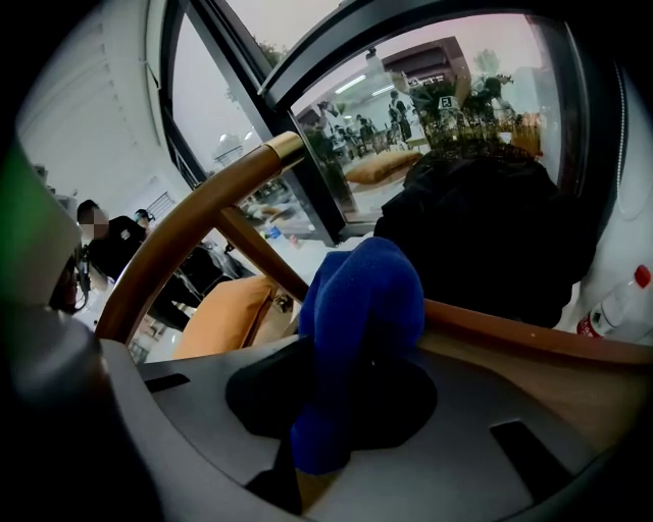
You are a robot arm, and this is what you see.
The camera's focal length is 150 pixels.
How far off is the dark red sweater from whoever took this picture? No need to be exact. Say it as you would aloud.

not in view

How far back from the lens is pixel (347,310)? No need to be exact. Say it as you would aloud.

eight centimetres

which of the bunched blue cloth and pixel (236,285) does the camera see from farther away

pixel (236,285)

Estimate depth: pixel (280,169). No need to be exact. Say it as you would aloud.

eleven centimetres

